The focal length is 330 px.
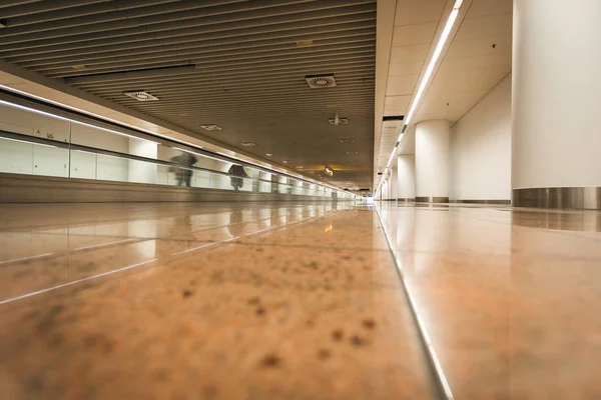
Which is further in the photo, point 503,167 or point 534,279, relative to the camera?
point 503,167

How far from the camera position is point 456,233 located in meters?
1.45

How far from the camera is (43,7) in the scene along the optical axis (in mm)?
5879

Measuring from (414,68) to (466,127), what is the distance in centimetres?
623

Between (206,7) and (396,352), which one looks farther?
(206,7)

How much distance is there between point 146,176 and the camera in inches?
398

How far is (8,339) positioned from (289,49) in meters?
7.63

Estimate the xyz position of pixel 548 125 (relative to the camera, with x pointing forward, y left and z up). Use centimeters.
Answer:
(331, -250, 75)

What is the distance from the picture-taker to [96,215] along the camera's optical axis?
3.21 m

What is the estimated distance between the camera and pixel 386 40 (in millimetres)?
6406

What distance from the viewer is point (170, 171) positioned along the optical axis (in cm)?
1110

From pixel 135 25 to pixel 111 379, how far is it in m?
7.54

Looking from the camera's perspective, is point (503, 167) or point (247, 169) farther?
point (247, 169)

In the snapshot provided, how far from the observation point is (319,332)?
35 cm

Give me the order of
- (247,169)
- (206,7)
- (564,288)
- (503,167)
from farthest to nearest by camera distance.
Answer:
(247,169), (503,167), (206,7), (564,288)

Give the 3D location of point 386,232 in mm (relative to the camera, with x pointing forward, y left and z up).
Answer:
(1561, -408, -155)

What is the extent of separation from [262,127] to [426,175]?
698cm

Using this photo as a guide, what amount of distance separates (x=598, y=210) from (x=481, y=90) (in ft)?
28.2

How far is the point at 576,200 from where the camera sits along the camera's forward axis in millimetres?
3164

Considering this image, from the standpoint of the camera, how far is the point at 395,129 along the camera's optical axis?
13.8m

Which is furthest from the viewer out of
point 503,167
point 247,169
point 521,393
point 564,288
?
point 247,169

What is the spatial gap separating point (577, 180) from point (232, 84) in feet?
26.5

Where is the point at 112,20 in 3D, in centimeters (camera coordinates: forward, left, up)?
(616, 353, 338)
